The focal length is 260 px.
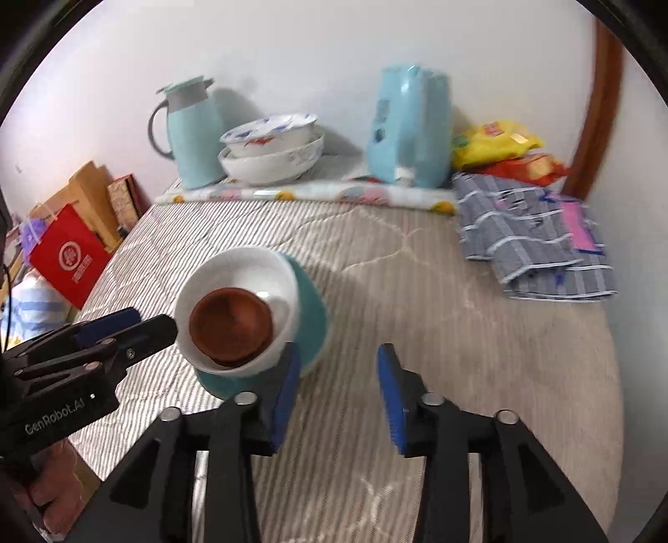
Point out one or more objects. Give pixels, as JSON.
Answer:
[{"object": "red bag", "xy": [69, 255]}]

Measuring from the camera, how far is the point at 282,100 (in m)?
0.424

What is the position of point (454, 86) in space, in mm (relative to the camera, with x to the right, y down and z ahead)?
(221, -379, 346)

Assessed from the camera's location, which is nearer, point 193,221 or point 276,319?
point 276,319

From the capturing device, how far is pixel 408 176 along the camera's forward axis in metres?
0.360

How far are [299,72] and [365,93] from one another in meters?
0.140

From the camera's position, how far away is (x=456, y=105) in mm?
378

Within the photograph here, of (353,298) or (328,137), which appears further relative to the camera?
(328,137)

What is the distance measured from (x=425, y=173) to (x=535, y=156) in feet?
0.676

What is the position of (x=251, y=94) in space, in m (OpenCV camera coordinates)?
(-0.186, -0.403, 0.412)

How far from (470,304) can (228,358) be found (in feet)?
0.835

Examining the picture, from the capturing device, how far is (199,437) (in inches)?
2.28

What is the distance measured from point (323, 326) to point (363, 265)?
12.1 centimetres

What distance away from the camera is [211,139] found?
40.7 centimetres

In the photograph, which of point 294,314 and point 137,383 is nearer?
point 294,314

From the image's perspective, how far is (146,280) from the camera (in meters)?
0.326

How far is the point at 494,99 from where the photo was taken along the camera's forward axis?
0.338 m

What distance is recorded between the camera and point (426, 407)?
72 millimetres
